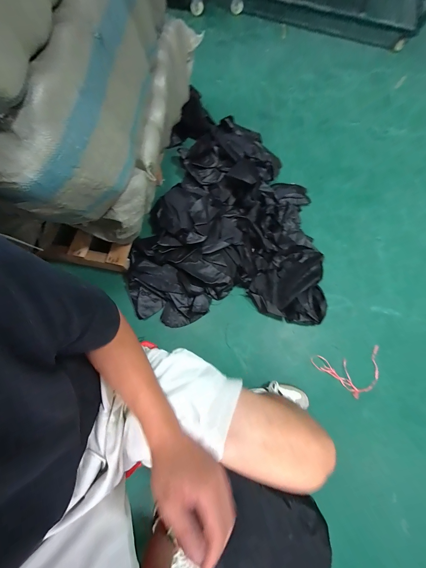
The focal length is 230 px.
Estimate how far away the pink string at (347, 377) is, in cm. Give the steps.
Edges: (311, 363), (377, 363)
Real size ~ 26.6 cm
Size in pixels = 377 - 311 = 66 px
Depth = focal length * real size / size in pixels = 230 * 26.6 / 66 = 92.7 cm
